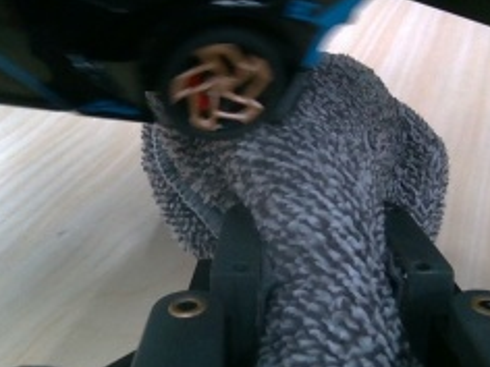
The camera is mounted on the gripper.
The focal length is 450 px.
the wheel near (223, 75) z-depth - 7.5 cm
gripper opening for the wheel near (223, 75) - 2.1 cm
